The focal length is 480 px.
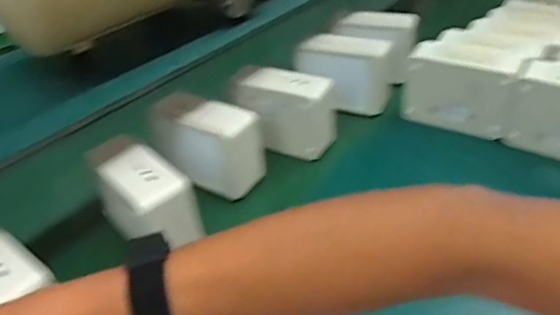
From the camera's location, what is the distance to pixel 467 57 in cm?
61.7

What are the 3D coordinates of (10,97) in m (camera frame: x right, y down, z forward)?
(-0.487, -0.109, 0.871)

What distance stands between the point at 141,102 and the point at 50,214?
0.758 feet

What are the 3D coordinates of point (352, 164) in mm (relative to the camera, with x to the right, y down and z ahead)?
(103, 10, 690)

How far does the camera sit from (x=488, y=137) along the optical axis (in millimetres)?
639

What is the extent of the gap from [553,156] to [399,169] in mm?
192

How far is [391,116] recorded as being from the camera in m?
0.695

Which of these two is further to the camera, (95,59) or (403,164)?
(95,59)

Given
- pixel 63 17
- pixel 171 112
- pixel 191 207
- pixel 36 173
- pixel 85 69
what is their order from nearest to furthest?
pixel 191 207, pixel 171 112, pixel 36 173, pixel 63 17, pixel 85 69

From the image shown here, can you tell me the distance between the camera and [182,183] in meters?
0.489

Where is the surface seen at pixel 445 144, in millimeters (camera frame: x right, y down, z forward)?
(230, -18, 672)

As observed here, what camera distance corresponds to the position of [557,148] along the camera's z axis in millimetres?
595

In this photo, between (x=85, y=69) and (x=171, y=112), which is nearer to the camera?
(x=171, y=112)

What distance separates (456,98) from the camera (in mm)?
628

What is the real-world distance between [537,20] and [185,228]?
56.8 centimetres

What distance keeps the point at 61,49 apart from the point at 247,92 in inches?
17.70

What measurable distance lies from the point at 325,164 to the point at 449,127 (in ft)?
0.580

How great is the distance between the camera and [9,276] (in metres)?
0.400

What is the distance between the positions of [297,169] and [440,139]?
204mm

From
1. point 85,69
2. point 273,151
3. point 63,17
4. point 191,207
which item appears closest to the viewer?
point 191,207

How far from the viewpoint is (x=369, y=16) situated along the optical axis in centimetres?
76.3

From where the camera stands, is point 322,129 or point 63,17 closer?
point 322,129

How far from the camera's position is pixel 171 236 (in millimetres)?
480
